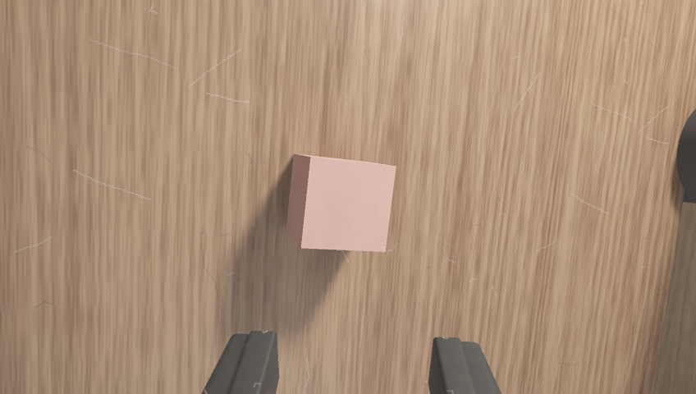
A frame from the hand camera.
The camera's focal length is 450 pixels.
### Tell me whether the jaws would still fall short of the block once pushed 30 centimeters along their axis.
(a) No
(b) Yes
a

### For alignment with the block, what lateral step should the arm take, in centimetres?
left by 0.9 centimeters

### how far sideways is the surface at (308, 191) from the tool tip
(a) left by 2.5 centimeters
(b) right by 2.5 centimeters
a

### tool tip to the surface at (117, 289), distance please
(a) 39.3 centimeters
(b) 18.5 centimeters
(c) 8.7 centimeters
b

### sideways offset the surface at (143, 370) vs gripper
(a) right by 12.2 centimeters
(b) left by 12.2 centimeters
b

